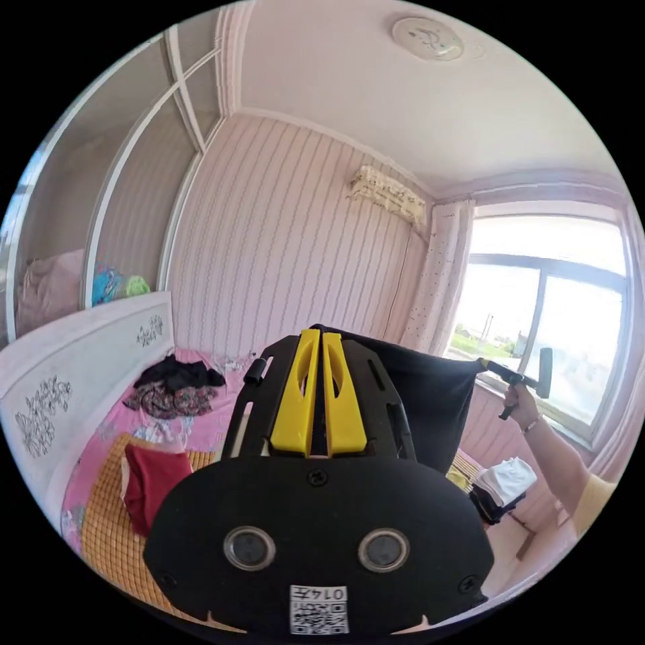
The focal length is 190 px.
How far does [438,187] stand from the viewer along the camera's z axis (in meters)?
1.943

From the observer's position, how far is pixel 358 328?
7.292ft

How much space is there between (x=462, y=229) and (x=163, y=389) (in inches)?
129.98

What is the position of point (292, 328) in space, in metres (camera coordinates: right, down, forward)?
(-0.350, -0.007, 1.961)

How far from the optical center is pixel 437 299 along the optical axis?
6.748ft

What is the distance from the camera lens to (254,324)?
1.819 metres

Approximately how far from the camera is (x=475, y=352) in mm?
1840

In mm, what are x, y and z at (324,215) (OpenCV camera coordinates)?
(-11, -1144, 1713)

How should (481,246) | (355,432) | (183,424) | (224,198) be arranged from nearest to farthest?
(355,432) → (183,424) → (224,198) → (481,246)

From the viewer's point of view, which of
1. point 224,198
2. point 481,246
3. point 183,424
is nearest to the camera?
point 183,424

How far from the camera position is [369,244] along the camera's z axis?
196.2 cm

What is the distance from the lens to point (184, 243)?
134.9 centimetres

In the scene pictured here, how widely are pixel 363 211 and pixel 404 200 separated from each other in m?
0.544

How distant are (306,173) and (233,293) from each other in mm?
1412

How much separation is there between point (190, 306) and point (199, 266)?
1.291 ft

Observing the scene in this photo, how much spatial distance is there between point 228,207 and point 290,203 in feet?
1.931

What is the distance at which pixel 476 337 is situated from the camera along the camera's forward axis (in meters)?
1.869

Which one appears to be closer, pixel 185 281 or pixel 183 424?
pixel 183 424

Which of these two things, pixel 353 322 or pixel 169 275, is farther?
pixel 353 322

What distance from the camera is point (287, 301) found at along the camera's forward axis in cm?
185.9

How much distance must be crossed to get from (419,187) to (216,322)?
3.029 meters

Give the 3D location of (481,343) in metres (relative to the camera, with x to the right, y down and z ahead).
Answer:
(1.846, 0.175, 1.795)
